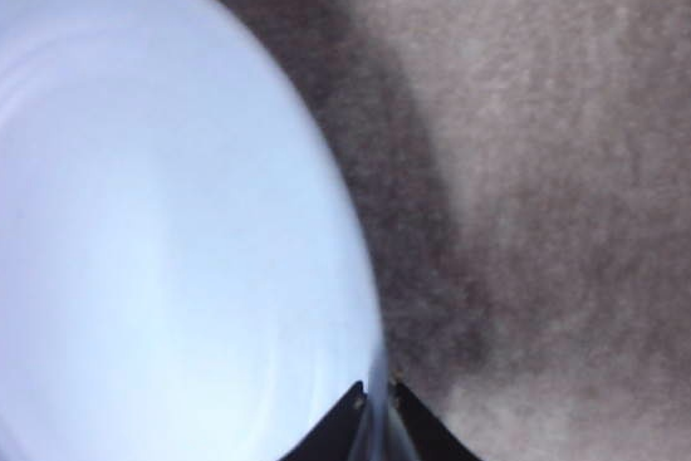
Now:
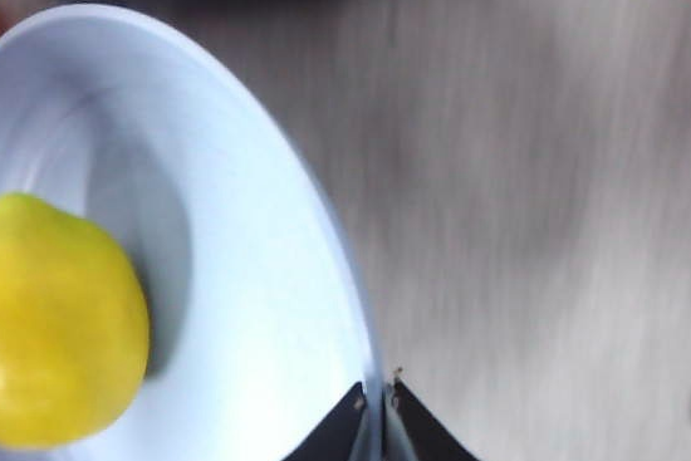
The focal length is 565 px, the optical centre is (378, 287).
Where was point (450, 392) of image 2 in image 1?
hidden
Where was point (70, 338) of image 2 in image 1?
out of view
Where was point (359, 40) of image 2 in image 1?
out of view
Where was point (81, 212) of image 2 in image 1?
out of view
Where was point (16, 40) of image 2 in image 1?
out of view
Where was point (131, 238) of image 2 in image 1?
out of view
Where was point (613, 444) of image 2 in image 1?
out of view
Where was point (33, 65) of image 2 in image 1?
out of view
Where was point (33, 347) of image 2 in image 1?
out of view
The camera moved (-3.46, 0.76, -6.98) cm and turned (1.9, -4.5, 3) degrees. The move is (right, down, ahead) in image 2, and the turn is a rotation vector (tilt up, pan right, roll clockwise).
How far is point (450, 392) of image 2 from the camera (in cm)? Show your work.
Match in image 1: hidden, so can't triangulate
Estimated depth ≈ 23.6 cm
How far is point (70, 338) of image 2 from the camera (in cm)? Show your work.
Match in image 1: out of view, so can't triangulate
Estimated depth ≈ 17.3 cm
